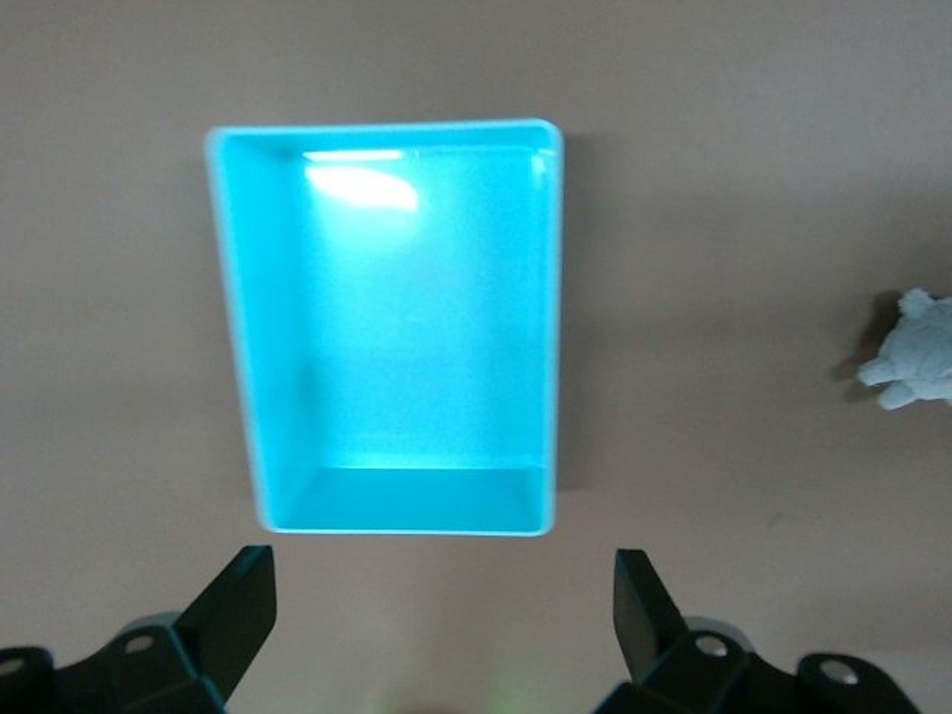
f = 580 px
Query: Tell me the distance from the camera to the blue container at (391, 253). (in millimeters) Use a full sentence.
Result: The camera sees the blue container at a depth of 516 mm.
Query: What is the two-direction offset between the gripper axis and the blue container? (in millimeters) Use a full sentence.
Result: Lining up the fingers on the blue container means moving them 70 mm left and 129 mm up.
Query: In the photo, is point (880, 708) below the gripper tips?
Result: Yes.
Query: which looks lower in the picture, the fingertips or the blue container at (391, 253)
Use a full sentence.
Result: The fingertips are lower in the picture.
